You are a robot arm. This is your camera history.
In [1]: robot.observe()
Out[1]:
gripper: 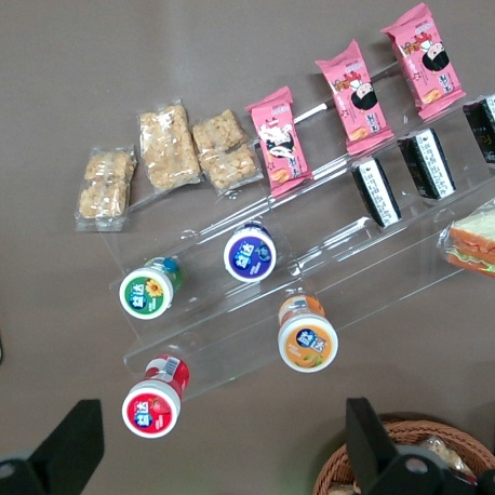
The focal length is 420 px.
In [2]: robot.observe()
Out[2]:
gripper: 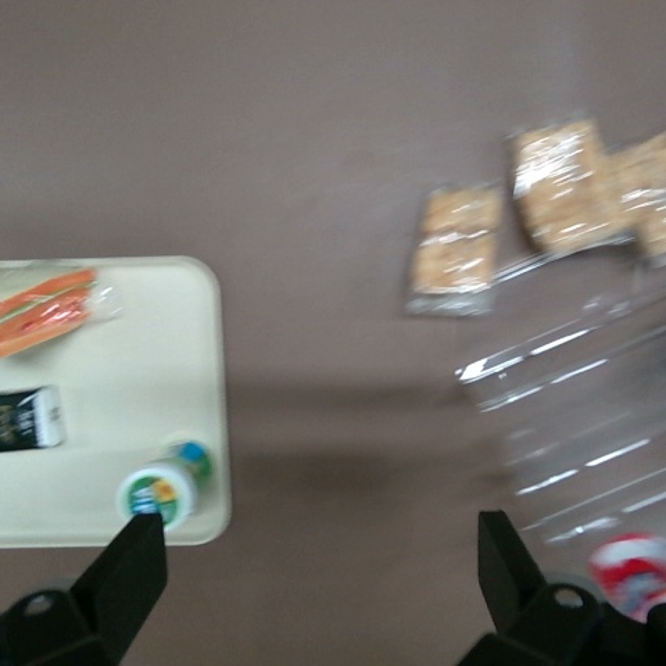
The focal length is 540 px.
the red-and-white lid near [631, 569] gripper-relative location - Right by 17.2 cm, down by 10.8 cm, forward by 15.0 cm
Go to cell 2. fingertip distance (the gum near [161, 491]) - 31.6 cm
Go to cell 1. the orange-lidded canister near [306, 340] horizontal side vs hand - Right
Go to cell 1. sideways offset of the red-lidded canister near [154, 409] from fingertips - Left by 8.9 cm
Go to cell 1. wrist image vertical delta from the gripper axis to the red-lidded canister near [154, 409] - Down by 12.3 cm
